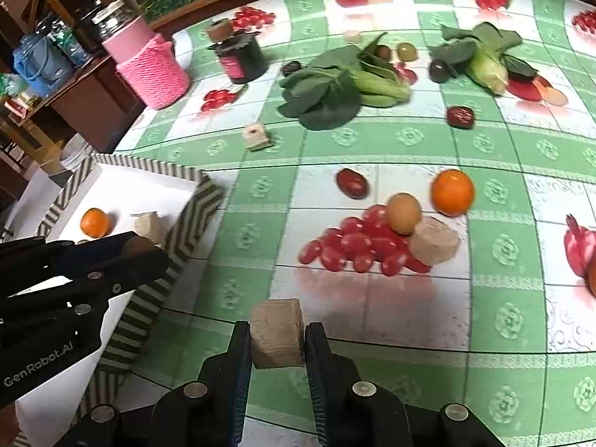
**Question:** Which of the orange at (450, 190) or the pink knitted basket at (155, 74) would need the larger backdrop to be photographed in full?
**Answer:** the pink knitted basket

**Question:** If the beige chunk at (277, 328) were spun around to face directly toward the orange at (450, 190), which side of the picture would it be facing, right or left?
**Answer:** right

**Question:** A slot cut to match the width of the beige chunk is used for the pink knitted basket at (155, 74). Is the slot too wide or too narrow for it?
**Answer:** too narrow

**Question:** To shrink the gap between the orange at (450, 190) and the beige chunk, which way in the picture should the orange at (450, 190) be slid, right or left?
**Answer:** left

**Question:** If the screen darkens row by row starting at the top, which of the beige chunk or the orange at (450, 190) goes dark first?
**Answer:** the orange

